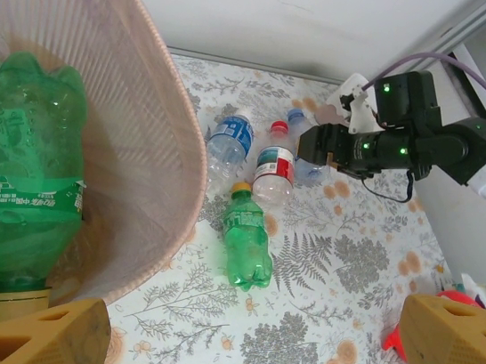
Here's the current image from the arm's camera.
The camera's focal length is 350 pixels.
1. For someone standing in front of the camera and facing it, is the pink liner @ column 145, row 149 to their left or right?
right
2. Suppose the image were accidentally flipped top-to-bottom. On which side of centre would the green bottle @ column 24, row 174 then be, right or left?
left
3. Pushing it toward the image centre, which direction does the pink liner @ column 145, row 149 go: right or left?
right
